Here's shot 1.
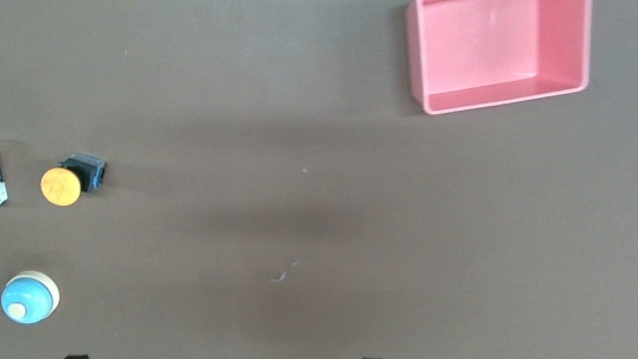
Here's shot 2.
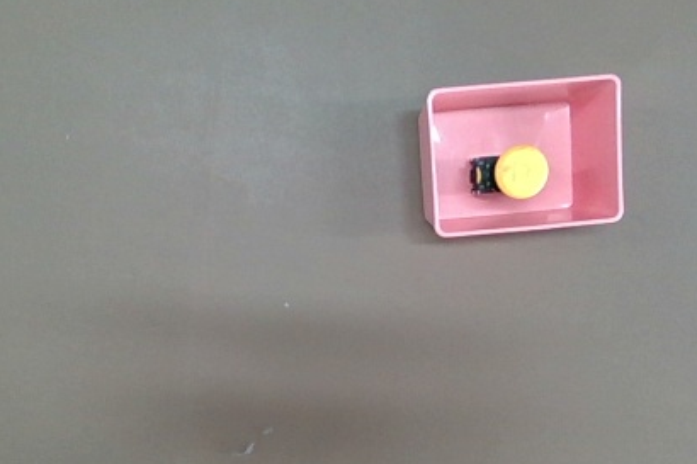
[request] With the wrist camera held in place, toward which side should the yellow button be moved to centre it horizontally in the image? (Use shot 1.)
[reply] right
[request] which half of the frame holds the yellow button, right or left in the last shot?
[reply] right
